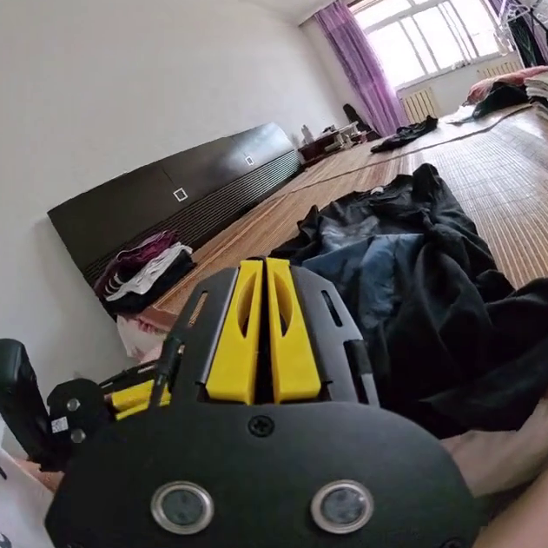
What depth does the camera see point 111,237 at in cm? Answer in JSON.

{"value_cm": 104}

Camera distance of point 222,218 in cm? Answer in JSON.

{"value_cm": 151}

Which one is more distant from the lens: point 57,184 or point 319,100? Answer in JSON.

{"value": "point 319,100"}

Which is the far one, point 206,42 or point 374,48? Answer in JSON.

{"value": "point 374,48"}

Between point 111,237 and point 222,218, what's the distance in cm? Answer in JSON.

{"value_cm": 70}

Is the separation between point 221,162 and the camera under 400 cm? Answer in JSON.

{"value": true}

